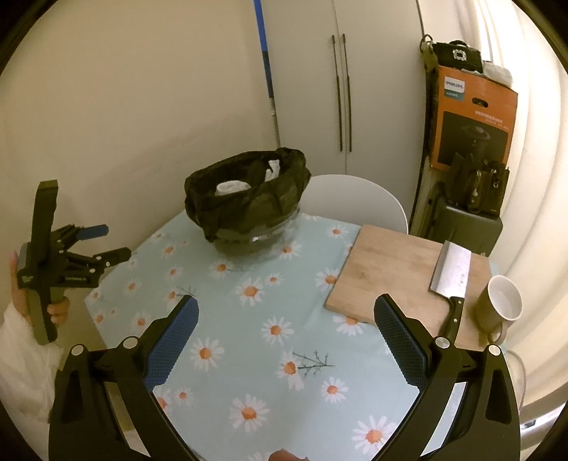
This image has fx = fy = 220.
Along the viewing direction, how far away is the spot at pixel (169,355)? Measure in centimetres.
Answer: 6.9 centimetres
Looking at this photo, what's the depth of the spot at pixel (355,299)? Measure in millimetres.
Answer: 359 millimetres
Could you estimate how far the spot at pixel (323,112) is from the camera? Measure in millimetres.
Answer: 1210 millimetres
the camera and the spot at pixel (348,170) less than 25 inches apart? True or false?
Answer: false
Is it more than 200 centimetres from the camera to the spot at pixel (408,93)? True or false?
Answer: false
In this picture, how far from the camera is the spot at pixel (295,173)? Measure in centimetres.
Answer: 40.3 centimetres
